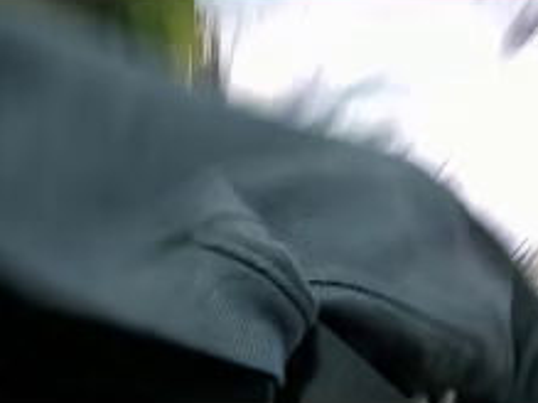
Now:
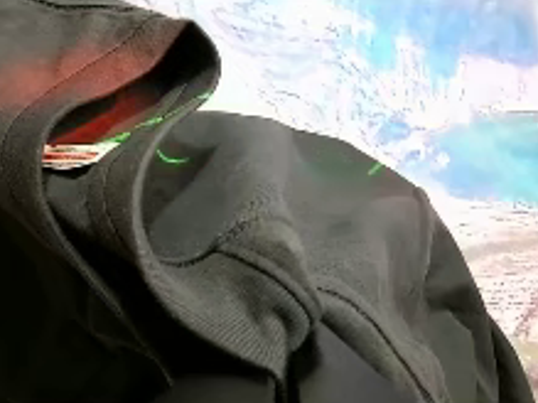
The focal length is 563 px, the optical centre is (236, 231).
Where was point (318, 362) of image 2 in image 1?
on the gripper
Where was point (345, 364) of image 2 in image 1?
on the gripper
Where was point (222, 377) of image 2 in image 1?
on the gripper
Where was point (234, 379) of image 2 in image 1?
on the gripper
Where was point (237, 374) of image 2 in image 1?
on the gripper
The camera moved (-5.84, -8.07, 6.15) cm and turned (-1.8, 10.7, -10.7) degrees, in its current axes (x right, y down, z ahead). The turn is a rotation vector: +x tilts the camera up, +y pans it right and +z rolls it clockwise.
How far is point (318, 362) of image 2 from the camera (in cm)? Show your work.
Same point in image 1: it moves with the camera, so can't triangulate
Estimated depth ≈ 12.1 cm
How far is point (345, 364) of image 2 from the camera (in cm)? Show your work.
Same point in image 1: it moves with the camera, so can't triangulate
Estimated depth ≈ 12.0 cm
